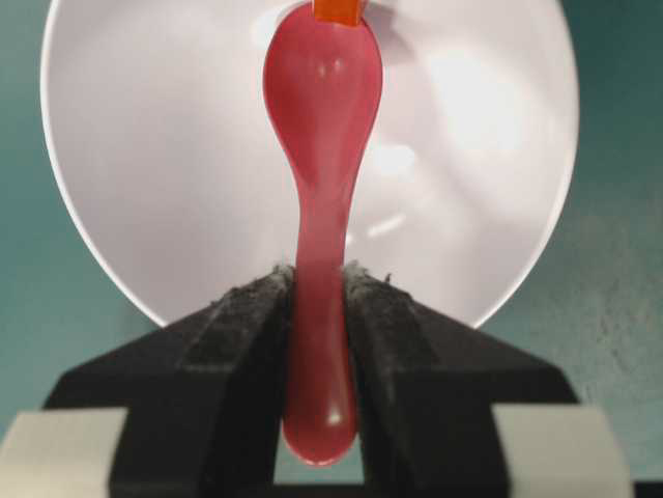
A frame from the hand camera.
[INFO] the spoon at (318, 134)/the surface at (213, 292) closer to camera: spoon at (318, 134)
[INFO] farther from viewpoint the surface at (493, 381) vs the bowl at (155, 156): bowl at (155, 156)
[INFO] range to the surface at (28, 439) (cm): 7.1
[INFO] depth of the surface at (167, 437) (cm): 7.2
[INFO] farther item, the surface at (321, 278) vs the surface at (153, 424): surface at (321, 278)
